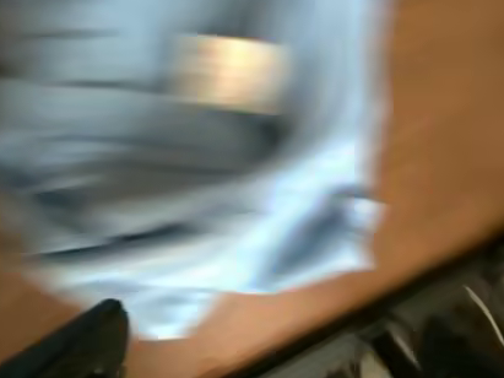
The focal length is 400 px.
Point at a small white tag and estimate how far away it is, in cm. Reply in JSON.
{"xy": [231, 68], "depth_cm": 18.7}
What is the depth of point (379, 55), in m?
0.229
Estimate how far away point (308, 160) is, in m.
0.227
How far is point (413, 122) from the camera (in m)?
0.275
